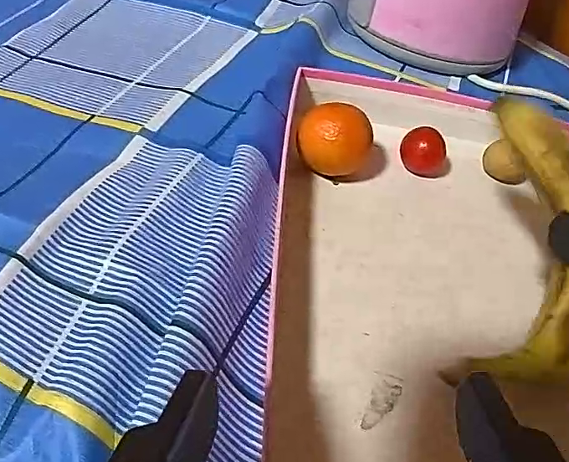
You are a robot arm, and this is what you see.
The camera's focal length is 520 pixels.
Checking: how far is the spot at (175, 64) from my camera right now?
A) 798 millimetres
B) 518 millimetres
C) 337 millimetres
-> C)
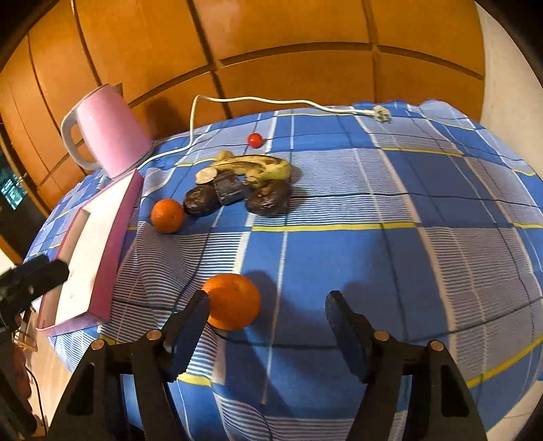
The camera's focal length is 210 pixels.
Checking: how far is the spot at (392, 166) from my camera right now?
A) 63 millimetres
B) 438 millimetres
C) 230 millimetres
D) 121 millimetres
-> C)
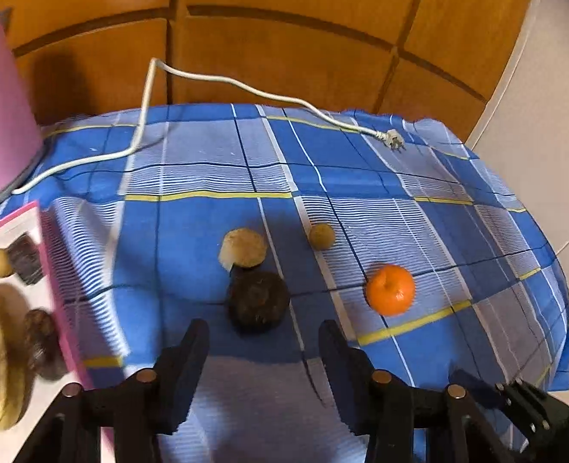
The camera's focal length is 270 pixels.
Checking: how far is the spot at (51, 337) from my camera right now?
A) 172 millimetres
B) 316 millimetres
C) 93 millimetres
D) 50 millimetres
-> C)
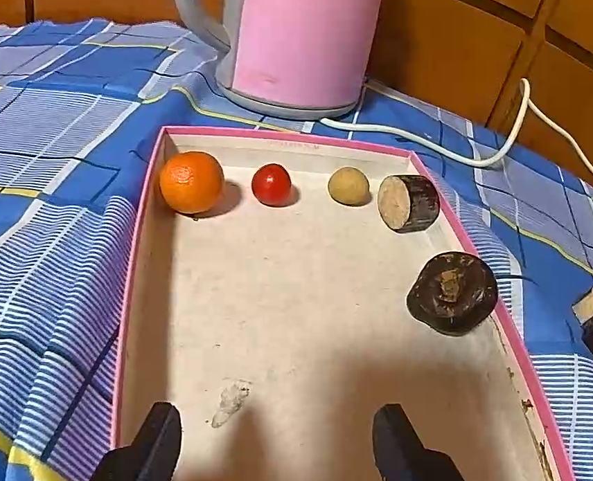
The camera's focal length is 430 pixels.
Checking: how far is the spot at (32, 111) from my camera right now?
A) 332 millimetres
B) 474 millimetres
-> A)
